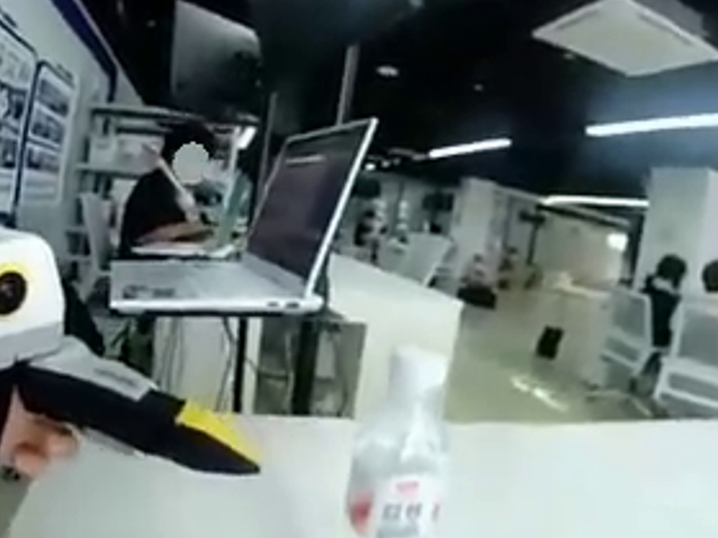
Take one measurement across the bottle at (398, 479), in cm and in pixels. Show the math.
Physical size ≈ 5.6 cm
Endpoints: (350, 473), (444, 486)
Size in pixels = √((444 − 350)² + (486 − 473)²) = 95 px
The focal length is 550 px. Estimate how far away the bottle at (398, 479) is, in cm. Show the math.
Depth = focal length × physical size / size in pixels = 550 × 5.6 / 95 = 32.4 cm
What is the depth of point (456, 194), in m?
5.30
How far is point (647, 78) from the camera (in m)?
3.53
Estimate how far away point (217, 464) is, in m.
0.28
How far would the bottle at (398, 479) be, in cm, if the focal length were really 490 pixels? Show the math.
Depth = focal length × physical size / size in pixels = 490 × 5.6 / 95 = 28.9 cm
